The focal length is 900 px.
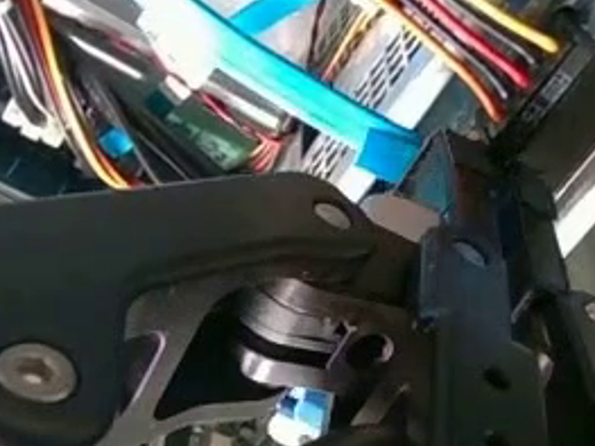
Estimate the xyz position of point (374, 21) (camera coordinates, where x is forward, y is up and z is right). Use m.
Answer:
(0.226, 0.050, 0.020)

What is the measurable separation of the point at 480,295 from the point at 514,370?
0.061 ft

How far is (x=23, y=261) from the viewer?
0.08 m

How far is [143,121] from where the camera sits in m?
0.26

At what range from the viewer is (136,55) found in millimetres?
254

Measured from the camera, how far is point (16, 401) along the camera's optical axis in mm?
71

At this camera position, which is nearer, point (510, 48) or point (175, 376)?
point (175, 376)

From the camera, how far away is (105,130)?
0.27 m

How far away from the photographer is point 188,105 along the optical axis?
0.853 feet

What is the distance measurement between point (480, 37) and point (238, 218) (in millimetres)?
69

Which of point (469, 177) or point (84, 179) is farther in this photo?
point (84, 179)

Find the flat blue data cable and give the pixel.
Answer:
(256,64)

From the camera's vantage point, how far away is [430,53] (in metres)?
0.17

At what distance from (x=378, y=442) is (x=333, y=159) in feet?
0.45

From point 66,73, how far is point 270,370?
0.17 metres

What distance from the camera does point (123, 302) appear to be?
0.09m

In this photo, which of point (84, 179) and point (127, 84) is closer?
point (127, 84)

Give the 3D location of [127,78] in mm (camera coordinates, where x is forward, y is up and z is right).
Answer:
(259, 40, -46)
